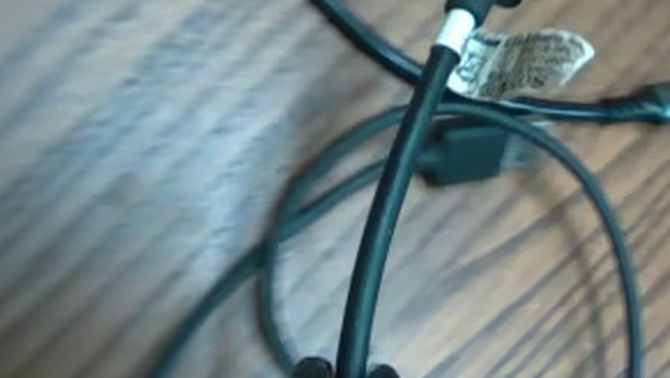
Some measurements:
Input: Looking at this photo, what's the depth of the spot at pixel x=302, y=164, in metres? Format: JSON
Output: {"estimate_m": 0.164}
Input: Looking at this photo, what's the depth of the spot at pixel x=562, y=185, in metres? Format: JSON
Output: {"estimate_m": 0.181}
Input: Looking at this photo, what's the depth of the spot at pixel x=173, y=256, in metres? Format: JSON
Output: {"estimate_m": 0.154}
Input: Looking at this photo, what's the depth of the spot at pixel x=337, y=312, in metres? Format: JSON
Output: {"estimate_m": 0.162}
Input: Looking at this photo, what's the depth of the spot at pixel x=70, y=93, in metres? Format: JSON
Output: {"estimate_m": 0.152}
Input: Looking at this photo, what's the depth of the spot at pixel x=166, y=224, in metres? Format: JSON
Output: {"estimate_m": 0.154}
